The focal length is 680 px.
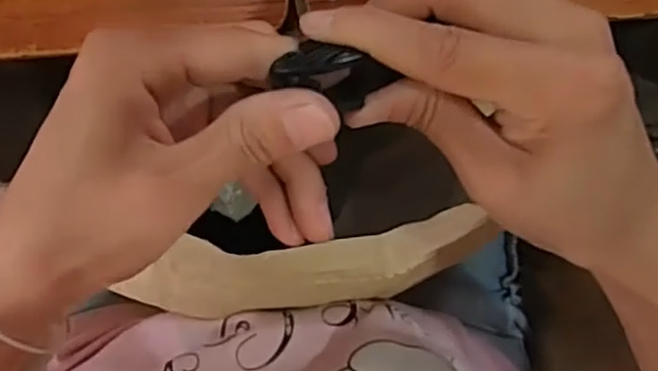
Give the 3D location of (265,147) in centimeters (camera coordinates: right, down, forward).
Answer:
(-1.8, -1.1, 18.8)

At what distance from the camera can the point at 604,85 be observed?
7.31 inches

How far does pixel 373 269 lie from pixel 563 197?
0.126m

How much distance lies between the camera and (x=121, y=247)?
0.181 metres

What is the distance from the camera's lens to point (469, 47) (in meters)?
0.191

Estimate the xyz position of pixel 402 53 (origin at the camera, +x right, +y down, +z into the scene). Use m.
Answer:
(0.020, -0.038, 0.195)

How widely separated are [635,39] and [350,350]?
2.526ft

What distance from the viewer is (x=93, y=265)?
0.605ft

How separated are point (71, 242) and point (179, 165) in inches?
1.42

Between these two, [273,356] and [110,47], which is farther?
[273,356]

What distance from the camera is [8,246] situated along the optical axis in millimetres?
190

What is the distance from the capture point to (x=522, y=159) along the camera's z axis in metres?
0.203

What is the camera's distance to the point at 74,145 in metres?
0.183

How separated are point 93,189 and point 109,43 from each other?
0.040 m

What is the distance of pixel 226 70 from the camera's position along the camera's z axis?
7.79 inches

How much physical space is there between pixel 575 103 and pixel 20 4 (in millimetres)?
218

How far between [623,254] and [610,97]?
61 millimetres

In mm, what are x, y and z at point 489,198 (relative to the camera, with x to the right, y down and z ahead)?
(47, 3, 214)

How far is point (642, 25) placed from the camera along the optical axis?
90.1 cm
